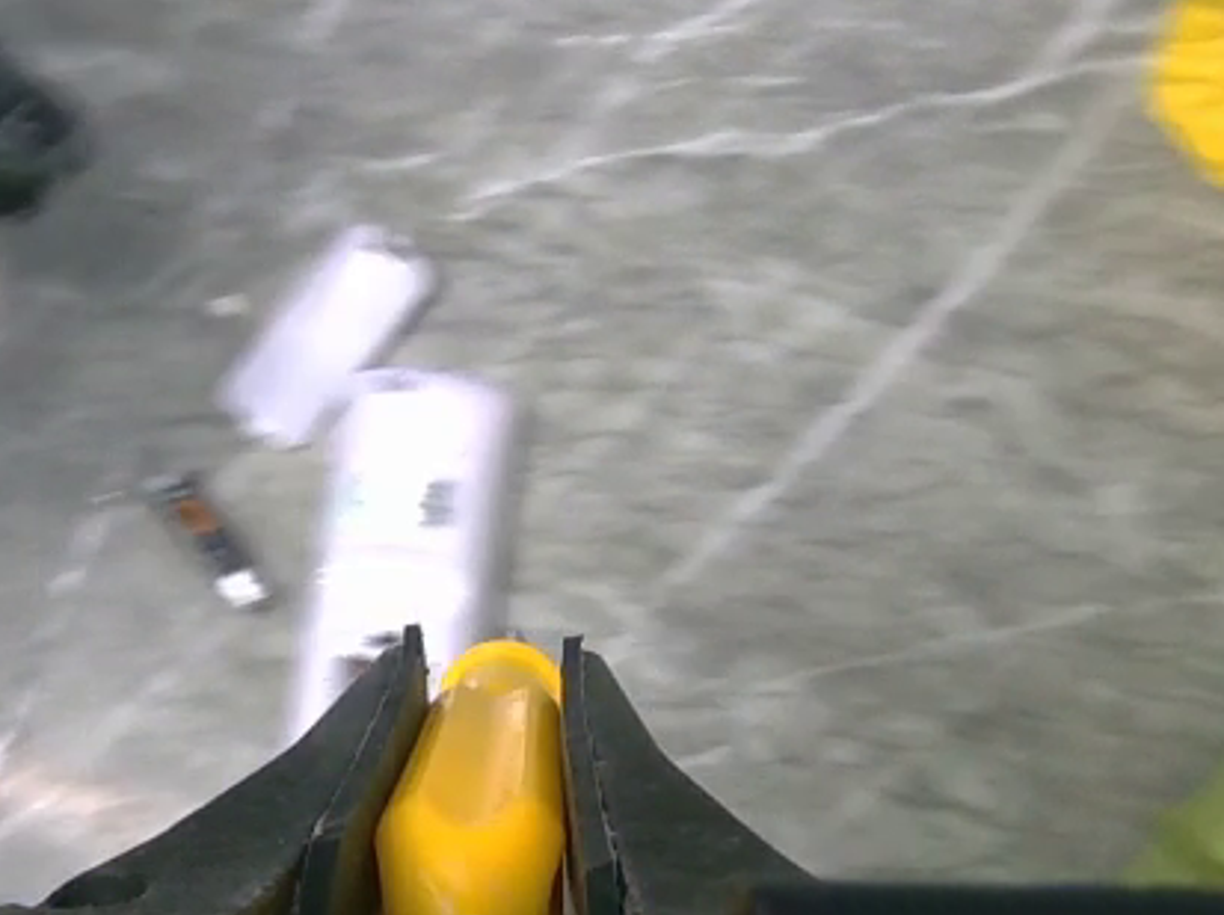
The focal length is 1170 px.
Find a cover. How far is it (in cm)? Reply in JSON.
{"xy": [327, 336], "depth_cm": 31.1}
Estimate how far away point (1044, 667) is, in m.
0.304
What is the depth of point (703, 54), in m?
0.324
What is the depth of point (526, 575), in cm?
30.7
